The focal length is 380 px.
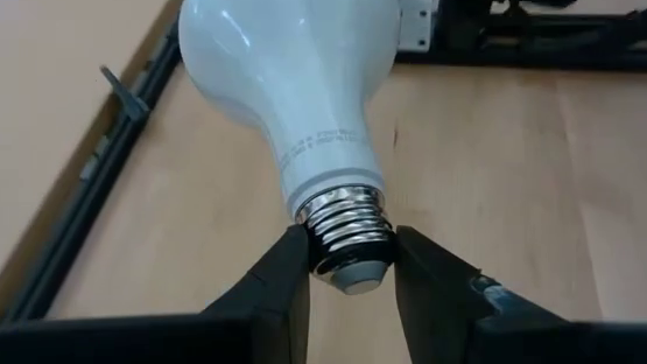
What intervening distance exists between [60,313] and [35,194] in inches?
6.02

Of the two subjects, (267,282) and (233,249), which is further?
(233,249)

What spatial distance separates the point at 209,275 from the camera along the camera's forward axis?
35.3cm

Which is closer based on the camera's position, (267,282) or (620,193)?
(267,282)

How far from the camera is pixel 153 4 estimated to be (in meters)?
0.60

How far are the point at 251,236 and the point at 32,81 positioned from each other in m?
0.44

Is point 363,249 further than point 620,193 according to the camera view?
No

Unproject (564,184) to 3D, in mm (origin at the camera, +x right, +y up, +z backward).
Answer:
(228, -3, -356)

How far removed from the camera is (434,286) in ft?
0.24

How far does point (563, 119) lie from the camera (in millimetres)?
394

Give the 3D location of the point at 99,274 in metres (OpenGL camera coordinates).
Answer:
(-0.221, -0.091, -0.368)

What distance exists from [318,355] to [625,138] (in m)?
0.36

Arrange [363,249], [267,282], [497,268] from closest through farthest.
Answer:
1. [267,282]
2. [363,249]
3. [497,268]

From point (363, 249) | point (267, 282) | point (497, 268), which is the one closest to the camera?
point (267, 282)

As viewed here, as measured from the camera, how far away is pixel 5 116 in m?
0.50

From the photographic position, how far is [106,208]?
40.8cm

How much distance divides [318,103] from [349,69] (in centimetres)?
1.7

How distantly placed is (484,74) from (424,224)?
0.21 metres

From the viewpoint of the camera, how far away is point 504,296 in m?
0.07

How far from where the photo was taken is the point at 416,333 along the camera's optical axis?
8.6 centimetres

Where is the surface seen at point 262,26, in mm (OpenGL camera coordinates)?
(-19, 50, -119)

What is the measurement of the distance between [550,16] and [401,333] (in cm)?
39.7

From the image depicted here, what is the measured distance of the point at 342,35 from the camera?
0.12m
